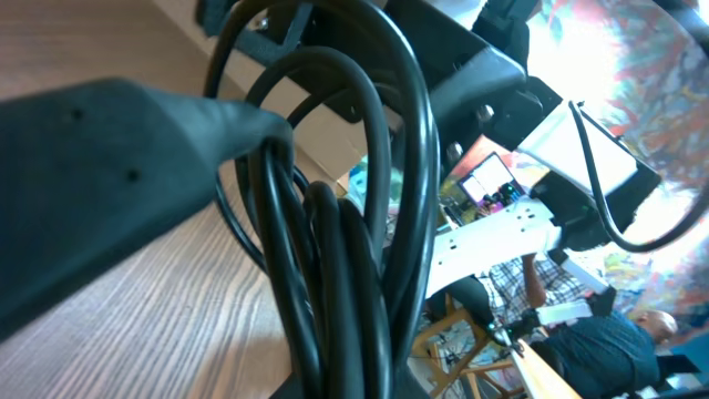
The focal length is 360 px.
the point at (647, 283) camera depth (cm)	315
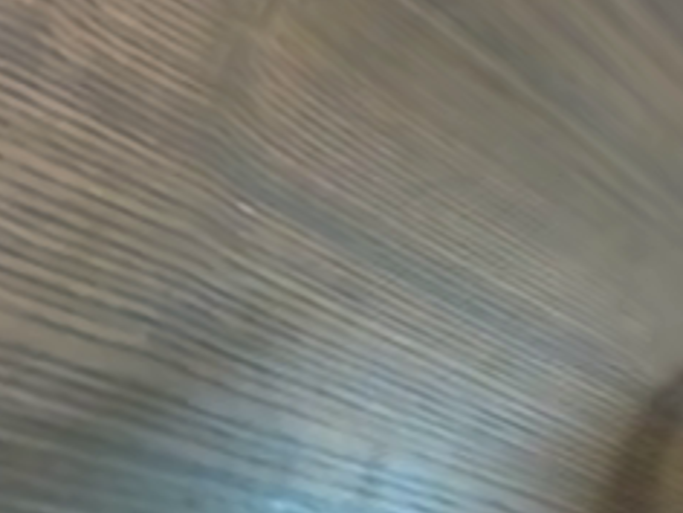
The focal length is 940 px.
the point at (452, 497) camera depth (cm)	23
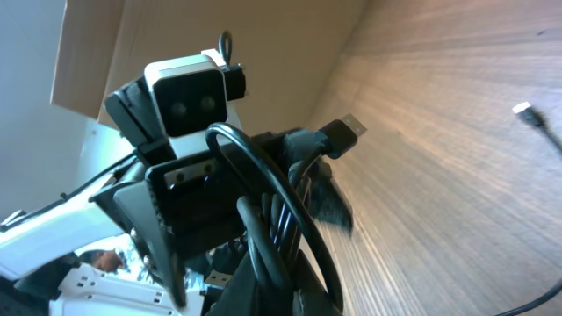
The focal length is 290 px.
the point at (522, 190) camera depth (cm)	23
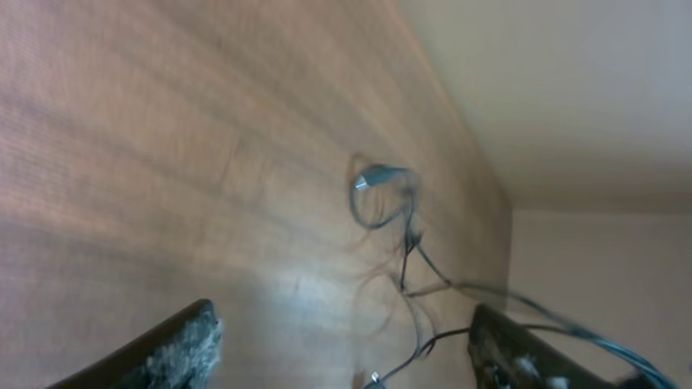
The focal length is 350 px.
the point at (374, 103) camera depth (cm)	41
